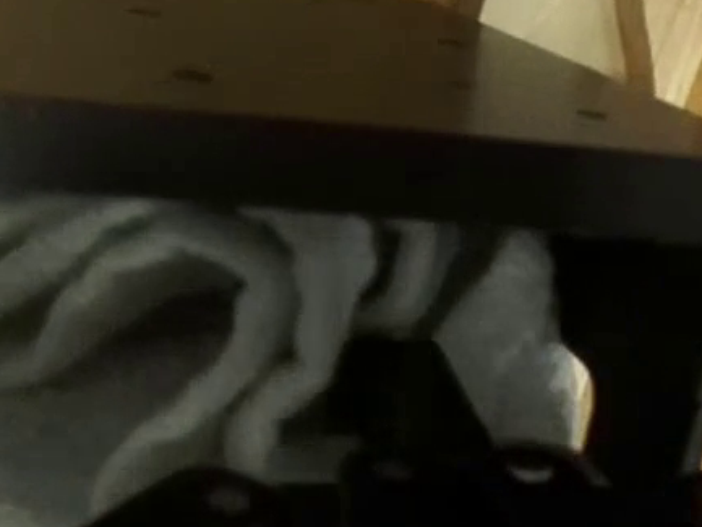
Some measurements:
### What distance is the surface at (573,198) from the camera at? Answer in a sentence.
The estimated depth of the surface at (573,198) from the camera is 5 inches.

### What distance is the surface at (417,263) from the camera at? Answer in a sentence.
The estimated depth of the surface at (417,263) from the camera is 6 inches.

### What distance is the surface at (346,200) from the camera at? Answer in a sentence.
The estimated depth of the surface at (346,200) from the camera is 5 inches.

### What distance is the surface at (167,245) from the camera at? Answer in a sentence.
The estimated depth of the surface at (167,245) from the camera is 6 inches.

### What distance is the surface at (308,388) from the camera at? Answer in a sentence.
The estimated depth of the surface at (308,388) from the camera is 6 inches.

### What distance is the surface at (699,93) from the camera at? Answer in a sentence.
The estimated depth of the surface at (699,93) from the camera is 11 inches.

